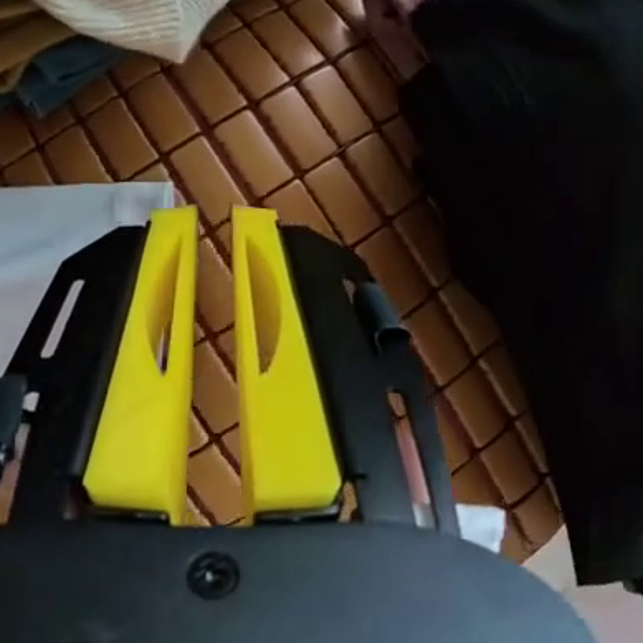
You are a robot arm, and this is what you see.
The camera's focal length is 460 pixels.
Is the surface at (524,276) or the surface at (220,285) the nearer one?
Answer:
Looking at the surface at (524,276) and the surface at (220,285), what sits nearer the lens is the surface at (524,276).
Of the surface at (35,25) and the surface at (166,187), which has the smaller depth?
Answer:
Of the surface at (35,25) and the surface at (166,187), the lower depth value goes to the surface at (35,25).
How far is the surface at (128,76) from me, looking through this camera?
Answer:
The depth of the surface at (128,76) is 0.19 meters.
Is the distance from the camera to the surface at (559,243) greater than the distance to the surface at (533,516)? Write 1 for yes and 0 for no.
Answer:
0
Quick check: how far is the surface at (166,187) from the surface at (524,276)?
Answer:
A string stretched from the surface at (166,187) to the surface at (524,276) would measure 0.16 meters.
